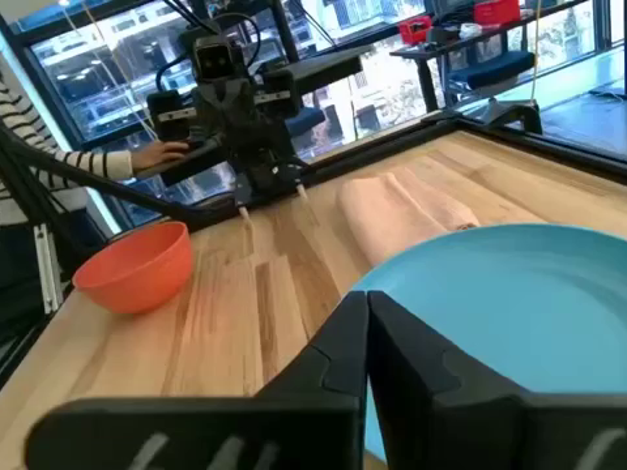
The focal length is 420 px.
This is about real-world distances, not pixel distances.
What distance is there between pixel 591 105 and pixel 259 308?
12.178 feet

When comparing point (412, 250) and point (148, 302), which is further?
point (148, 302)

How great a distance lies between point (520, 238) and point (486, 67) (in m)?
3.308

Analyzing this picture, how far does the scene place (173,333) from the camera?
48.6 centimetres

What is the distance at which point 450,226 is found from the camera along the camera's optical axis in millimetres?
455

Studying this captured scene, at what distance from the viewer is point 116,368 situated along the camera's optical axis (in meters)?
0.460

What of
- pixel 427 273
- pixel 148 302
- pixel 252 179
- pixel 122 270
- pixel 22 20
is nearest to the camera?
pixel 427 273

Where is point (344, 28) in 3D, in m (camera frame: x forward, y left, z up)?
(3.334, -0.243, 1.628)

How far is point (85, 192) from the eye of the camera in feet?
2.578

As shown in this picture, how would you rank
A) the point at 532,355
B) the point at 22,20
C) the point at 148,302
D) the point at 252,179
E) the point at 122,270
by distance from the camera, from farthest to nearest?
the point at 22,20 → the point at 252,179 → the point at 122,270 → the point at 148,302 → the point at 532,355

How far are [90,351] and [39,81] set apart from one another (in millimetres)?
3529

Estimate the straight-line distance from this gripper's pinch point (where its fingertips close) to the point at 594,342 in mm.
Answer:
250

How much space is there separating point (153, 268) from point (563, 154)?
53.3cm

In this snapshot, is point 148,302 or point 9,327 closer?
point 148,302

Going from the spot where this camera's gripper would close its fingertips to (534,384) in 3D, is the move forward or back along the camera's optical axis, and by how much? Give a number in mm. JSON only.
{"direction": "forward", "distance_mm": 160}

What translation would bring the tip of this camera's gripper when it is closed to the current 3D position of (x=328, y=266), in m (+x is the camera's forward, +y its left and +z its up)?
(0.391, -0.004, -0.019)

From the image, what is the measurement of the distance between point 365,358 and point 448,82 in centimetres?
368.4

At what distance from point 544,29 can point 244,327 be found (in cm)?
401.1

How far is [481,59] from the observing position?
3.281 metres

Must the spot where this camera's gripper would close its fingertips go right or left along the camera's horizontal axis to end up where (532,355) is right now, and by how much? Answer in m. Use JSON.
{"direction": "right", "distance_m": 0.137}

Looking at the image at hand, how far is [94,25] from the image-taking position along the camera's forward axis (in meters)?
3.198

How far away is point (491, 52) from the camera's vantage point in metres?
3.254

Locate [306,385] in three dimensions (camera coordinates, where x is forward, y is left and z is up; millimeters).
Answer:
(61, 1, -22)

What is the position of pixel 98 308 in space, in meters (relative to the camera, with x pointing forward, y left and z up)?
(0.617, 0.307, -0.106)

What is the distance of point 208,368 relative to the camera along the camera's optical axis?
16.00 inches

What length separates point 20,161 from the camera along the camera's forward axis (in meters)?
0.689

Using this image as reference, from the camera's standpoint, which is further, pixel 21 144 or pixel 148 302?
pixel 21 144
